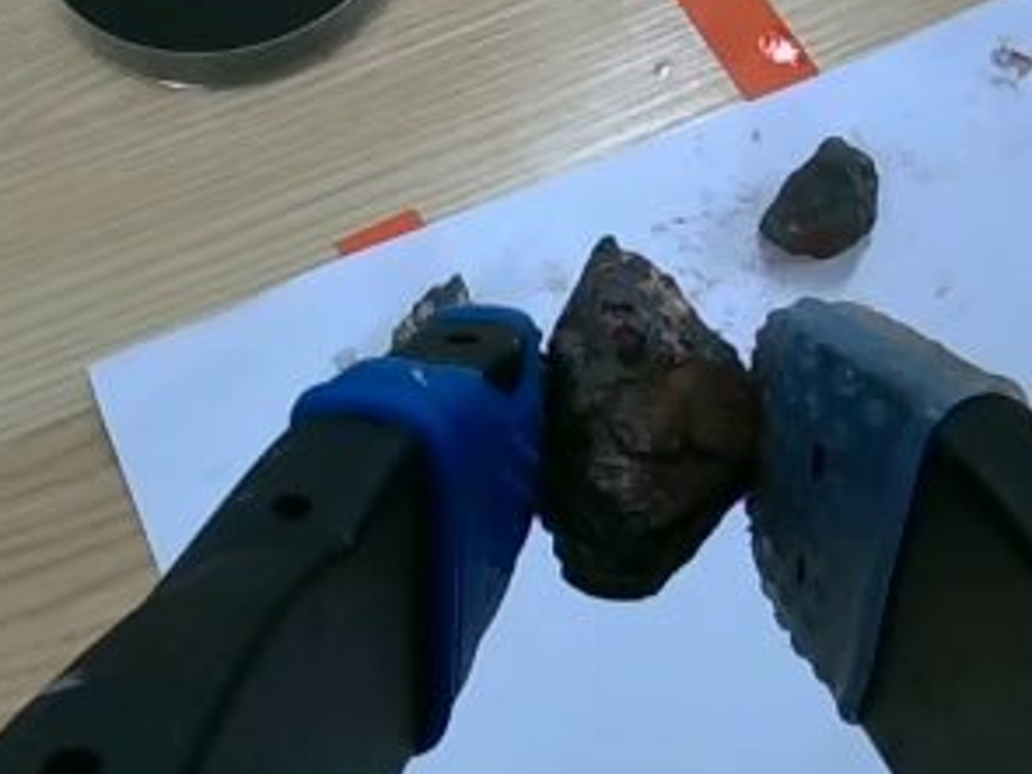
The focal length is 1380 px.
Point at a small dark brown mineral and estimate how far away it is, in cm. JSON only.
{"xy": [645, 394], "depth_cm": 12.8}
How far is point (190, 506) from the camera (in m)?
0.277
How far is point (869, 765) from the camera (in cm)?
25.2
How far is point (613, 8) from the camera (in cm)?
33.7
